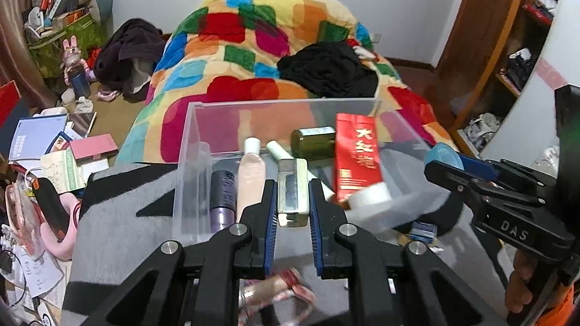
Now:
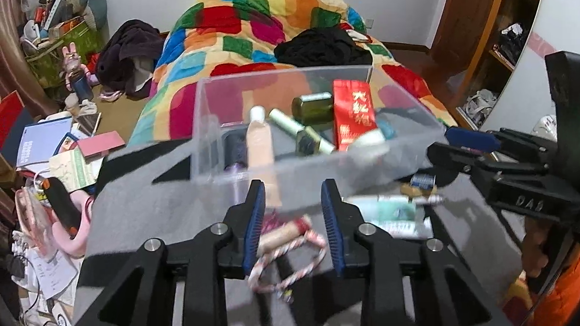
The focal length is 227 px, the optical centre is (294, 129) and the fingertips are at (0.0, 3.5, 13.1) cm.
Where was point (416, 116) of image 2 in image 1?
[420, 154]
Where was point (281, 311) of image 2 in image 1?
out of view
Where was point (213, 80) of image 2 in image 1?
[206, 106]
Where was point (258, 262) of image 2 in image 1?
[243, 311]
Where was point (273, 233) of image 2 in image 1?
[260, 284]
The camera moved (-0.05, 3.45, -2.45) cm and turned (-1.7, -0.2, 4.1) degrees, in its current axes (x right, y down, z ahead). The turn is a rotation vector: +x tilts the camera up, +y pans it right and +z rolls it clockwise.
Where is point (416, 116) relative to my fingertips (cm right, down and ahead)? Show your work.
Same point in image 1: (420, 154)
Lens distortion: too large to triangulate
Depth: about 25.4 cm
Right of the camera: about 15.3 cm
Down from the camera: about -1.5 cm
Offset = (right, down, depth) - fingertips = (15.3, -1.5, 25.4) - (0.0, 3.5, 13.1) = (15.3, -5.0, 12.3) cm
Would the fingertips close on that exact spot? no
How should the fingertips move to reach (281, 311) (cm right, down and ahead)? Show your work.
Same point in image 1: out of view, so can't triangulate
Depth: about 13.5 cm
Right of the camera: about -1.0 cm
Down from the camera: about 14.4 cm
Offset = (right, down, depth) - fingertips = (-1.0, 14.4, 13.5) - (0.0, 3.5, 13.1) = (-1.0, 10.9, 0.4) cm
Would the fingertips close on that exact spot? no
